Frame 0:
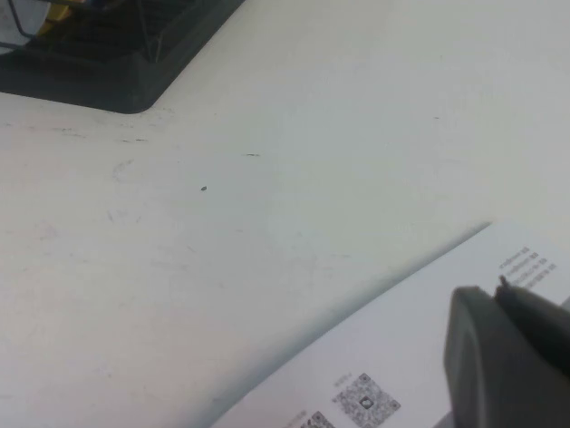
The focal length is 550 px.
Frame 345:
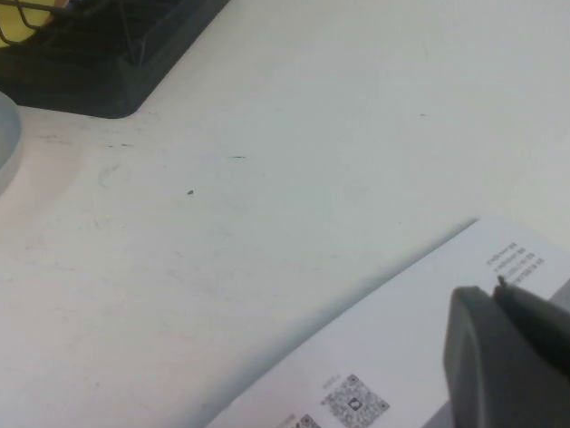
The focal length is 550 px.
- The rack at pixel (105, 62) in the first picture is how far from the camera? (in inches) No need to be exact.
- Maybe 16 inches.
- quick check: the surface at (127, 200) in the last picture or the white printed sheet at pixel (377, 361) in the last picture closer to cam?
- The white printed sheet at pixel (377, 361) in the last picture, I think.
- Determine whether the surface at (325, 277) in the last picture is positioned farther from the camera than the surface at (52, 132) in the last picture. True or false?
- false
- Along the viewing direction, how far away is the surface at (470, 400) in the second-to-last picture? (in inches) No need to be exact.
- About 4 inches from the camera.
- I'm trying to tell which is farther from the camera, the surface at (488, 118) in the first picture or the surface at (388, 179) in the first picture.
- The surface at (488, 118) in the first picture sits farther back.
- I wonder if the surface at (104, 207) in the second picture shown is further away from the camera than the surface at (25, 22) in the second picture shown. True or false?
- false
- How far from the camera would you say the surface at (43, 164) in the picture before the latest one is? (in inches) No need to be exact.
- 15 inches, roughly.
